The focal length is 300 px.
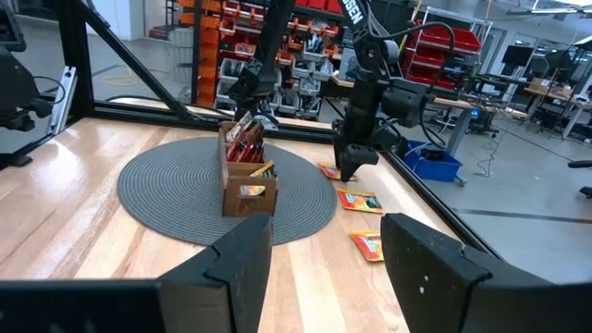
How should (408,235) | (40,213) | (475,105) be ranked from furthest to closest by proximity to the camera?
(475,105), (40,213), (408,235)

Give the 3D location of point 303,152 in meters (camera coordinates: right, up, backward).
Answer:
(0.013, 0.032, -0.702)

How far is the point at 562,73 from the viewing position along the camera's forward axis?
13.628 feet

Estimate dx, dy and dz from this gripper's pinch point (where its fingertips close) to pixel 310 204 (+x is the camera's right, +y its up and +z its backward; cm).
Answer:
(1.0, -4.8, -39.9)

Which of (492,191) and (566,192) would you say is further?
(566,192)

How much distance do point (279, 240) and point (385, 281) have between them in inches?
5.84

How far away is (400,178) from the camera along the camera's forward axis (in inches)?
26.46

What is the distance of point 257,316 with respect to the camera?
8.3 centimetres

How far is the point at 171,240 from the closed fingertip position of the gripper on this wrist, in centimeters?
32.2

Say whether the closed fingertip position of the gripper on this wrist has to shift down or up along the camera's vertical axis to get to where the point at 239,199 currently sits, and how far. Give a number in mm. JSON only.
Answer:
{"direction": "down", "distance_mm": 31}

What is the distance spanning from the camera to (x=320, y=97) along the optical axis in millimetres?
2196

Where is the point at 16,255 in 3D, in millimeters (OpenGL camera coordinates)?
(-297, -95, -312)

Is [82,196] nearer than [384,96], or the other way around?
[82,196]

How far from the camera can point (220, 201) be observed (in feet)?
1.535

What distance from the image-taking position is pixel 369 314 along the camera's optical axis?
1.087ft

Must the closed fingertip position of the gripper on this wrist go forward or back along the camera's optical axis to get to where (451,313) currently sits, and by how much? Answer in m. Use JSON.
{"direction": "back", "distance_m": 0.044}

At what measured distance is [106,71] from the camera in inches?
131.34

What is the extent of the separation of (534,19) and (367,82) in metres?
5.089

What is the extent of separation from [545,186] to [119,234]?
372.3cm

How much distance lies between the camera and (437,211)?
0.561 meters

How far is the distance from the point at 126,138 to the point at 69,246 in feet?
1.010

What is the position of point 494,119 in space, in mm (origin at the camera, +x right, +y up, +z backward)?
(3101, 724, -4681)

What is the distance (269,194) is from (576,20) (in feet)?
18.261

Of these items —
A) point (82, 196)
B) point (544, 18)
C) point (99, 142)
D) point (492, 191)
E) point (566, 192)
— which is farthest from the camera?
point (544, 18)

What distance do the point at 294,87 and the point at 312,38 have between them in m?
0.349

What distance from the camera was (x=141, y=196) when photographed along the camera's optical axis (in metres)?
0.439

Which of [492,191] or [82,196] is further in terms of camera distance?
[492,191]
